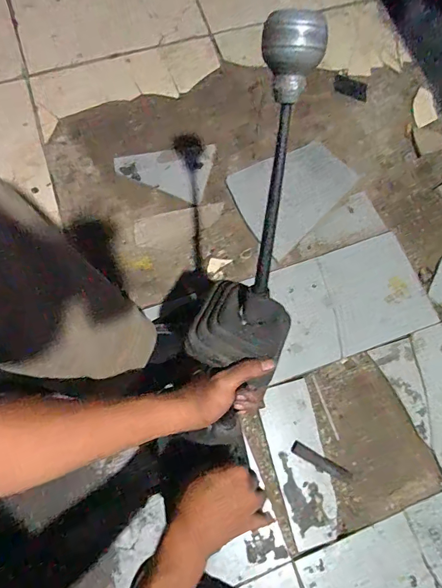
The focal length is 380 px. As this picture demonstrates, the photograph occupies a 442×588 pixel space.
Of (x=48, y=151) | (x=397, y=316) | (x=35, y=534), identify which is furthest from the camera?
(x=48, y=151)

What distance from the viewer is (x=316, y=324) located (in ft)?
2.22

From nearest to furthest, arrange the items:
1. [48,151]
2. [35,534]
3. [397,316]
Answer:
[35,534] < [397,316] < [48,151]

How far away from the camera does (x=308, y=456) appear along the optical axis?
614 millimetres

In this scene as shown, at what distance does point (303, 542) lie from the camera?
22.98 inches

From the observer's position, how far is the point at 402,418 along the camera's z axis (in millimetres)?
637

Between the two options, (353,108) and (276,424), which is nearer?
(276,424)

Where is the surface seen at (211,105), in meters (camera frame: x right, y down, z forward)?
(-0.019, -0.380, 0.775)

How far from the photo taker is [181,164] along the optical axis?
2.414 ft

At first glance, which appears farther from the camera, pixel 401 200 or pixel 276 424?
pixel 401 200

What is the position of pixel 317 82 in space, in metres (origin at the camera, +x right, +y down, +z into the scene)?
(0.194, -0.423, 0.768)

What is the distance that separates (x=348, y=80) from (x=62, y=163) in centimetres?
59.3

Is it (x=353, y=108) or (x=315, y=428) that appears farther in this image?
(x=353, y=108)

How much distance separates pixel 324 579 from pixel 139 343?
0.45 metres

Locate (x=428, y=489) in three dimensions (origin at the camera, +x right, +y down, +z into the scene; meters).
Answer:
(0.330, 0.311, 0.610)

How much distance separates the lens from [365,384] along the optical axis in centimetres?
65.5

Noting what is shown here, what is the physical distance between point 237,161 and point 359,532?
2.205ft

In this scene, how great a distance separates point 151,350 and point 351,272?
1.295 feet

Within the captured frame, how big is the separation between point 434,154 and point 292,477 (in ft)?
2.13

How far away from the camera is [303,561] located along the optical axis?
0.58m

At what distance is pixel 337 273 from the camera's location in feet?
2.30

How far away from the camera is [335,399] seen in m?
0.65

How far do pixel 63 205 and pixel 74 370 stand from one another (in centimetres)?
40.4
